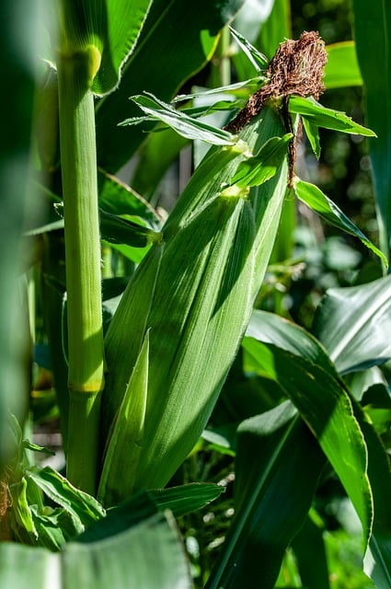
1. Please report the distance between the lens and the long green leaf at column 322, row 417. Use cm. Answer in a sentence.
Looking through the camera, the long green leaf at column 322, row 417 is about 78 cm away.
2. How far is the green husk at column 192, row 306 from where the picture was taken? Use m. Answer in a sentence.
The camera is separated from the green husk at column 192, row 306 by 0.60 m.
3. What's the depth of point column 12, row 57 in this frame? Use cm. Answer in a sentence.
Point column 12, row 57 is at a depth of 37 cm.
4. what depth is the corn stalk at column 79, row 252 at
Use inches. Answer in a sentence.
Looking through the camera, the corn stalk at column 79, row 252 is about 23 in away.
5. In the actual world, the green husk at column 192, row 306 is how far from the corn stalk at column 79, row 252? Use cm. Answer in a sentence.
In the real scene, the green husk at column 192, row 306 and the corn stalk at column 79, row 252 are separated by 7 cm, point to point.
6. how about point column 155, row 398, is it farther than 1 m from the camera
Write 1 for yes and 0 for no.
0
